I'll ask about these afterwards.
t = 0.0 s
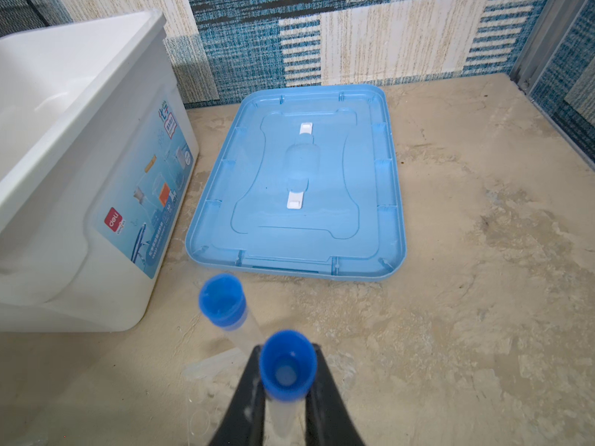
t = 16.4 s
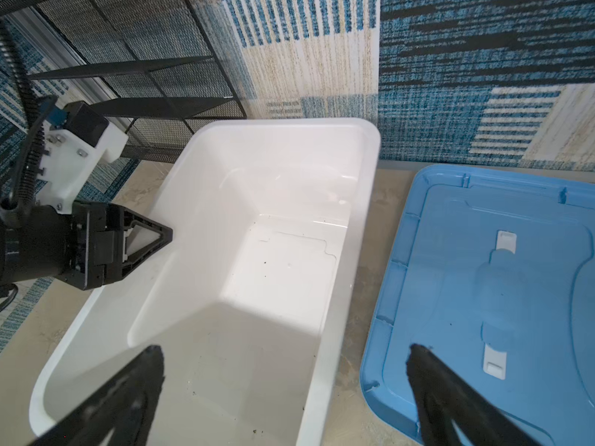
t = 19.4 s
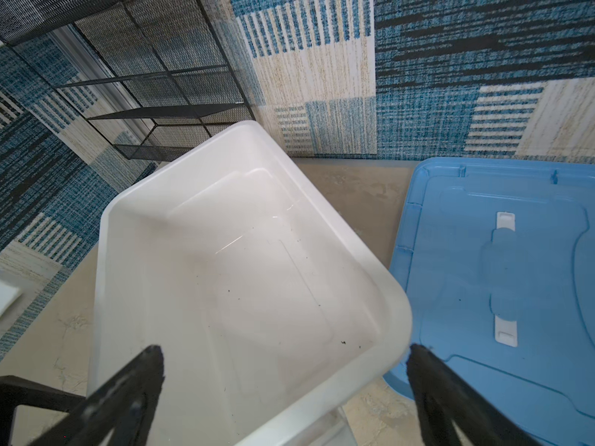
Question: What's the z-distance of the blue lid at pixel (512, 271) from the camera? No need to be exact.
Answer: around 31 centimeters

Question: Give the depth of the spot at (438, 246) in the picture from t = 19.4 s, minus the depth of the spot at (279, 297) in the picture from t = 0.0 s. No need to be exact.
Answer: 9 centimeters

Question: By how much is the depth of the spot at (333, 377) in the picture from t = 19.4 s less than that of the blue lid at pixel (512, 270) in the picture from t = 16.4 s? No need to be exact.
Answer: 17 centimeters

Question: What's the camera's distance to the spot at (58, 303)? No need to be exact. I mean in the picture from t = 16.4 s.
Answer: around 47 centimeters

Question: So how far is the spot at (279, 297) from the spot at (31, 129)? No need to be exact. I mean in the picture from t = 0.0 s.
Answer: around 39 centimeters

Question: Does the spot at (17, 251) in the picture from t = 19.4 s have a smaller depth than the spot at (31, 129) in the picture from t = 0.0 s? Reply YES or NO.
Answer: NO

